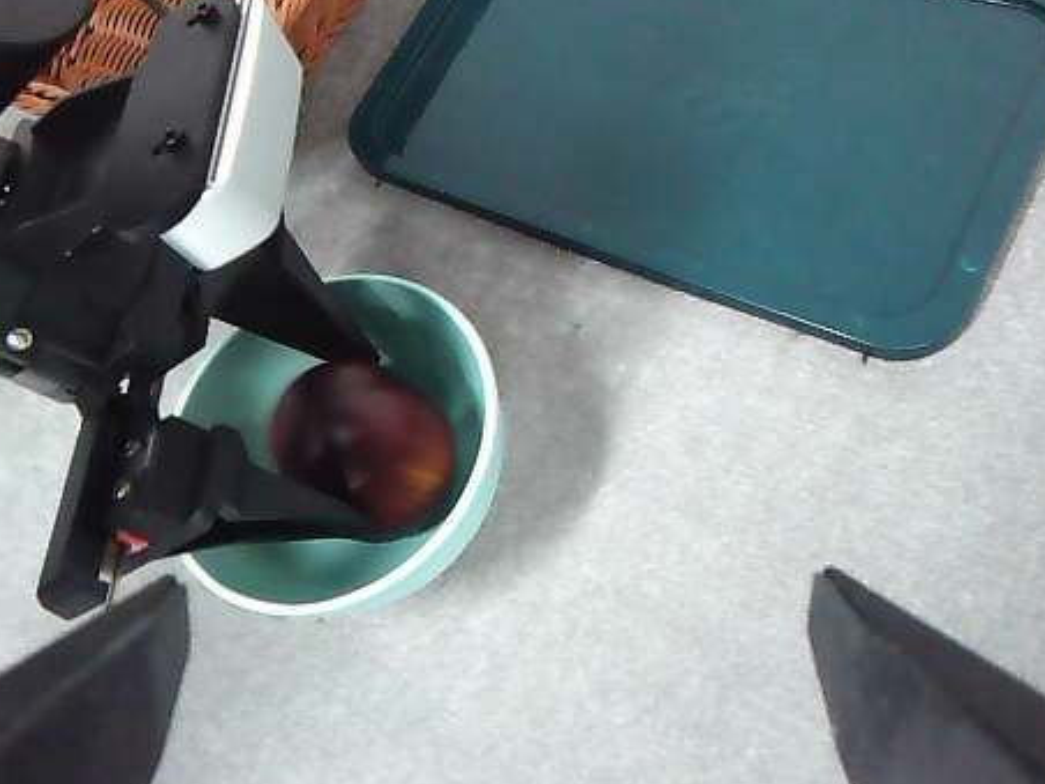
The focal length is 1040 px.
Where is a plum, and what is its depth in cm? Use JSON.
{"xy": [364, 445], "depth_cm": 33.0}
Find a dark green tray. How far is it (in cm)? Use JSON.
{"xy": [734, 107], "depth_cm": 41.2}
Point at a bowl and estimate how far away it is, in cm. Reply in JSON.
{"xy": [475, 385], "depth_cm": 34.0}
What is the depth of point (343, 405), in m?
0.334
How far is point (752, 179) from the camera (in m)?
0.396
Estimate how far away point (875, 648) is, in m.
0.103
